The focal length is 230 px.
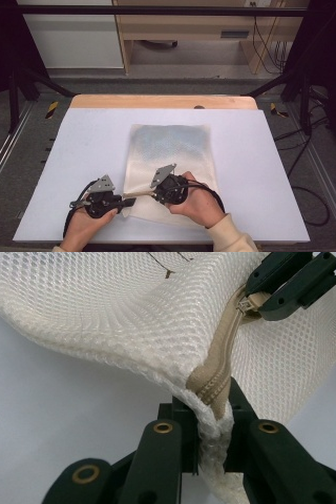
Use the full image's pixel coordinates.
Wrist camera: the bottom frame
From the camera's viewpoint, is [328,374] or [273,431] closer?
[273,431]

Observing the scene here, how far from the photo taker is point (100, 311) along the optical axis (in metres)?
0.136

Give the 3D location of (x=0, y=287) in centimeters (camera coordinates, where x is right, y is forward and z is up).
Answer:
(-7.8, 11.1, 4.2)

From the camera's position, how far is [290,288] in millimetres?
113

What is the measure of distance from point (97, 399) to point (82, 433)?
2.0 centimetres

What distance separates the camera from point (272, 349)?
16.7 centimetres

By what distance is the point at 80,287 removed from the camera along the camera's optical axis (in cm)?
14.9

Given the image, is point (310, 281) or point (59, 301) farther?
point (59, 301)

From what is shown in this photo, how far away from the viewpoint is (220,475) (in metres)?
0.082

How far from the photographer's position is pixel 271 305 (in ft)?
0.399

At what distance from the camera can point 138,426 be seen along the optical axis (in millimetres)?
124

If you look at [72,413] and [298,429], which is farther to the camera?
[298,429]

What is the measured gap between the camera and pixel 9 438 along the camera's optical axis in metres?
0.108

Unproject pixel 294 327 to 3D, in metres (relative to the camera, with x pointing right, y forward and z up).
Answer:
(0.098, 0.173, 0.040)

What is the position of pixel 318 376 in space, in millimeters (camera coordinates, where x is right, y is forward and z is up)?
(117, 172, 1)

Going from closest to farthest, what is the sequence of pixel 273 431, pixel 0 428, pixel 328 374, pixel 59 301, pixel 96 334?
1. pixel 273 431
2. pixel 96 334
3. pixel 0 428
4. pixel 59 301
5. pixel 328 374

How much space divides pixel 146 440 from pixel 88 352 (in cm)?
4.5

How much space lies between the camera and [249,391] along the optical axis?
0.145 metres

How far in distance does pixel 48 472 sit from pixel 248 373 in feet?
0.413

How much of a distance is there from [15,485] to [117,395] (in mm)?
59

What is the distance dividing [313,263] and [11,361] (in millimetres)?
162

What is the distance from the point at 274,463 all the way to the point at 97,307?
12.8 centimetres

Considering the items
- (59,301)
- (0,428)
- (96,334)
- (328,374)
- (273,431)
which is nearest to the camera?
(273,431)
